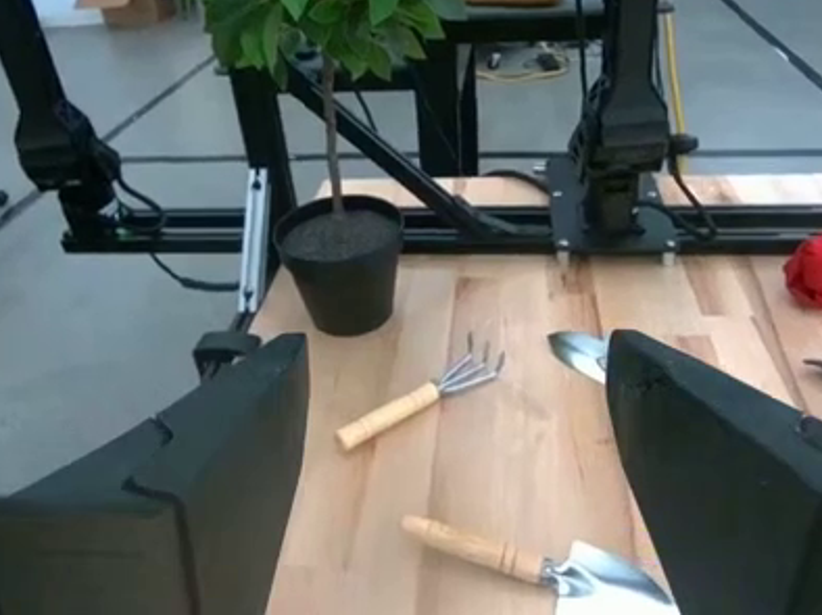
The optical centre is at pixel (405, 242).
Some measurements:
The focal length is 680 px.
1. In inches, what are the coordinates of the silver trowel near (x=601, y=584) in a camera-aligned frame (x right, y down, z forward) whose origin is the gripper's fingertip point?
4.4, 7.3, 11.6
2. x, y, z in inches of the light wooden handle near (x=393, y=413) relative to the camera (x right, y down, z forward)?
-0.1, 5.3, 21.0
